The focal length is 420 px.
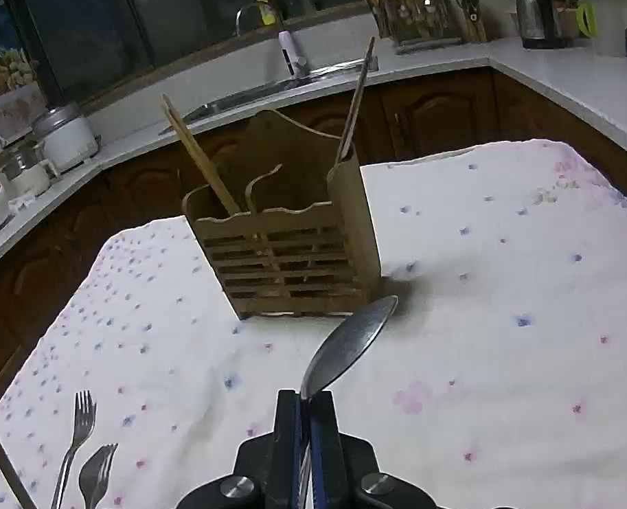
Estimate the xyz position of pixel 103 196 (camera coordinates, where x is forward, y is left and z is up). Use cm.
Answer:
(148.2, 80.2, 23.6)

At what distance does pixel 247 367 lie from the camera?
0.363m

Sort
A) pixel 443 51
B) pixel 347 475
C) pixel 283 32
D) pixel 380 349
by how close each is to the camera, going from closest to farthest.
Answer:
pixel 347 475
pixel 380 349
pixel 443 51
pixel 283 32

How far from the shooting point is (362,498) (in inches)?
2.87

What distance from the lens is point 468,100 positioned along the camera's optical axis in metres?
1.214

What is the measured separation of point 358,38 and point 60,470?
1.786 metres

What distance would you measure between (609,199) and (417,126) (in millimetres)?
937

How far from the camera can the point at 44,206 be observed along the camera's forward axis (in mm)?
1202

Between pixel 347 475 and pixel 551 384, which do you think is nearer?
pixel 347 475

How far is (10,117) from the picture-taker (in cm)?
171.0

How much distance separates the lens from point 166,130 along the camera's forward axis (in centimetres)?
150.0

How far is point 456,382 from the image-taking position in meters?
0.284

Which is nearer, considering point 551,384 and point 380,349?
point 551,384

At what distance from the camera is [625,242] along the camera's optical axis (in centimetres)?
34.1

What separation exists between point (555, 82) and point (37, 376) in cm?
103.7

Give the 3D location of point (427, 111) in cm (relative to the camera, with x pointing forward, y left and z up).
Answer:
(125.1, -35.8, 45.3)

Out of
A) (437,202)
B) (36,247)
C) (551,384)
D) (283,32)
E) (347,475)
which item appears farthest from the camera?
(283,32)

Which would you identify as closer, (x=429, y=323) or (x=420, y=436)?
(x=420, y=436)

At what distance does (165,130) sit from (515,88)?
3.967ft

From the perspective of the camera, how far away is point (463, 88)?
1.194 meters

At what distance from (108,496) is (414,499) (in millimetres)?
311

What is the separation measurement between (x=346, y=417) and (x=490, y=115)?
1222 mm

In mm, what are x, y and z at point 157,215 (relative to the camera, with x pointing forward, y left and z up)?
(1565, 600, 159)
